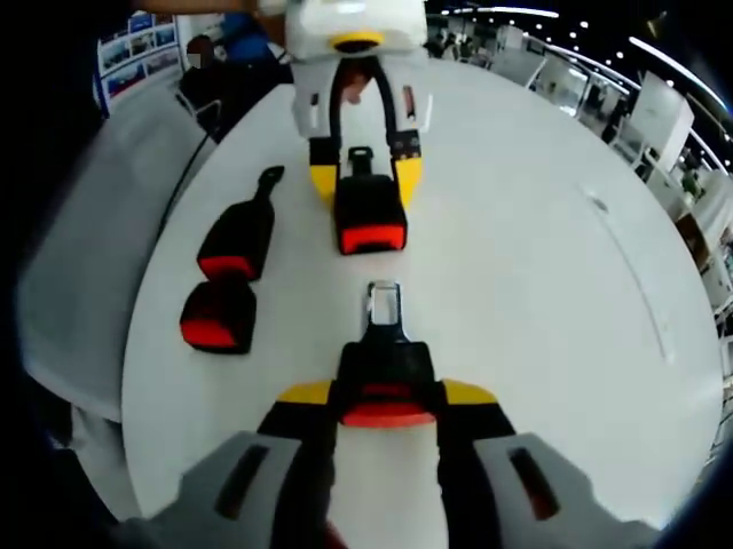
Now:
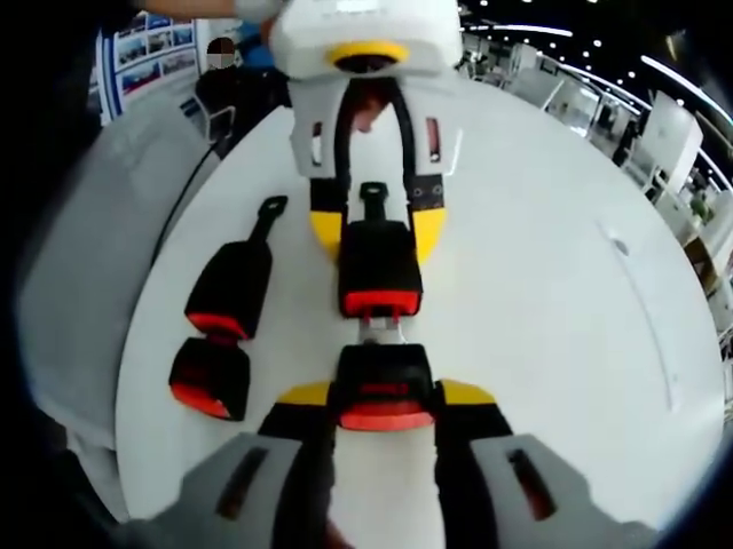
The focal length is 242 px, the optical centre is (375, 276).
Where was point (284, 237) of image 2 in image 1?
[283, 198]
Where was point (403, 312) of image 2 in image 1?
[392, 247]
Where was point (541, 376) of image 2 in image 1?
[526, 307]
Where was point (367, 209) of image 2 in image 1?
[355, 168]
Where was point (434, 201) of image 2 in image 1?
[412, 152]
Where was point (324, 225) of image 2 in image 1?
[322, 177]
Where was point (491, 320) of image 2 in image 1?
[474, 256]
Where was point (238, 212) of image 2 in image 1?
[240, 182]
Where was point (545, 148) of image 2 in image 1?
[527, 121]
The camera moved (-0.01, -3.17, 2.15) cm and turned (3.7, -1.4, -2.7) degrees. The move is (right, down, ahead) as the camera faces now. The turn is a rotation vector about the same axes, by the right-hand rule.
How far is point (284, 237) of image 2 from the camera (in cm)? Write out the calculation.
Match in image 1: (283, 198)
Lens distortion: too large to triangulate
Depth ~ 20.1 cm
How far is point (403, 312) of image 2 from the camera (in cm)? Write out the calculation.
Match in image 1: (392, 247)
Lens distortion: small
Corrected for the turn = (392, 247) rotated by (-3.7, 1.4, 2.7) degrees = (399, 264)
Parallax in y = 264 - 312 = -48 px
Pixels from centre = 264 - 276 = -12 px
Depth = (focal length * move down - pixels from centre * move ahead) / parallax = (242 * (-3.17) - (-12) * 2.15) / (-48) = (-767.14 - (-25.8)) / (-48) = -741.34 / (-48) = 15.4 cm
